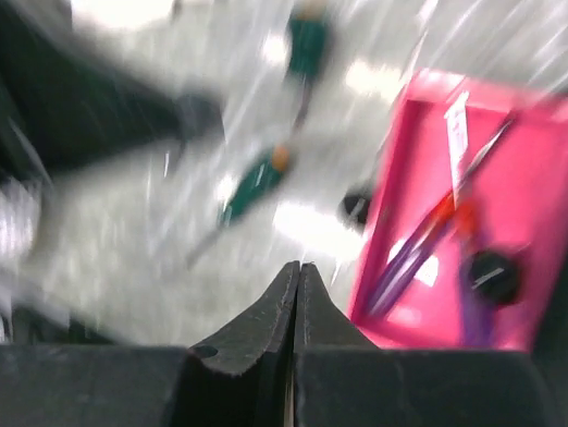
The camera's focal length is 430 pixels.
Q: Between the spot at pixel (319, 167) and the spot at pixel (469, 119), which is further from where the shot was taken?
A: The spot at pixel (319, 167) is deeper.
